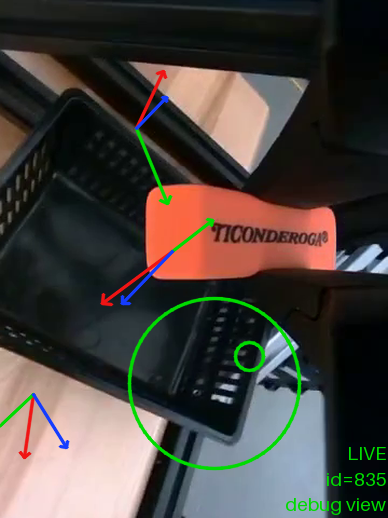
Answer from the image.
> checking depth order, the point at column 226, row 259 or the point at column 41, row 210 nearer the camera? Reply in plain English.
The point at column 226, row 259 is closer to the camera.
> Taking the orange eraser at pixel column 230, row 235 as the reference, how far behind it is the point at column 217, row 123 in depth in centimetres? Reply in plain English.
Around 20.3 cm, I think.
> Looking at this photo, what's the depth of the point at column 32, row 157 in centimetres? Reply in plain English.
Close to 14.8 cm.
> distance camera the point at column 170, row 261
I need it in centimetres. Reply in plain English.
The camera is 8.0 cm from the point at column 170, row 261.
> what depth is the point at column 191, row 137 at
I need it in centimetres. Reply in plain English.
Roughly 24.3 cm from the viewpoint.
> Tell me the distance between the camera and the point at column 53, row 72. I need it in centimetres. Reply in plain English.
It's about 20.5 cm away.
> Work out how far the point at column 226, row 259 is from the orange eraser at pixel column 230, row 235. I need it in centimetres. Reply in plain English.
It comes to 0.6 cm.
